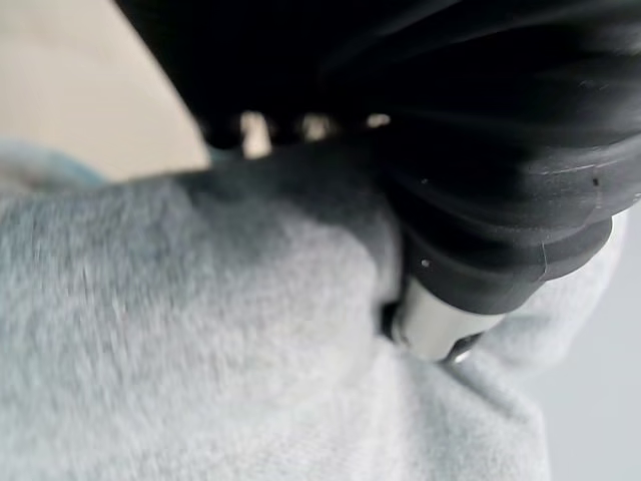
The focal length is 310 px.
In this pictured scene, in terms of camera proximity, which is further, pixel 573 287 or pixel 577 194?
pixel 573 287

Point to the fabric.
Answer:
[250,321]

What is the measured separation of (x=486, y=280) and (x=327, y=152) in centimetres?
4.6

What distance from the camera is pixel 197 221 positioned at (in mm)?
62

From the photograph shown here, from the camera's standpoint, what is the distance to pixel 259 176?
7.1 centimetres

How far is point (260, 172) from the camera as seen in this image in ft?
0.234

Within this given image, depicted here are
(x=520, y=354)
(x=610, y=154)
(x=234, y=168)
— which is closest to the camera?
(x=610, y=154)

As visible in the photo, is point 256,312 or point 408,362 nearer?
point 256,312

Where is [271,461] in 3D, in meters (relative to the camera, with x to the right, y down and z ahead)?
(-0.014, 0.050, 0.078)

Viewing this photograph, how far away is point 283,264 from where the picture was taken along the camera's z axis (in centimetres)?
6.7

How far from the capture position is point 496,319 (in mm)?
71

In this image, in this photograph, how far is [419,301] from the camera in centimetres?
7.4

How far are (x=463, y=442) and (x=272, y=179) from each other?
100 mm

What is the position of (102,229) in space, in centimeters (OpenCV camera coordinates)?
(-4.1, -0.5, 5.7)

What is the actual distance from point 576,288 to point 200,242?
0.103m

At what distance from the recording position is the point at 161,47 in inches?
2.55

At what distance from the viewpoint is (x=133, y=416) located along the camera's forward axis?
0.208ft
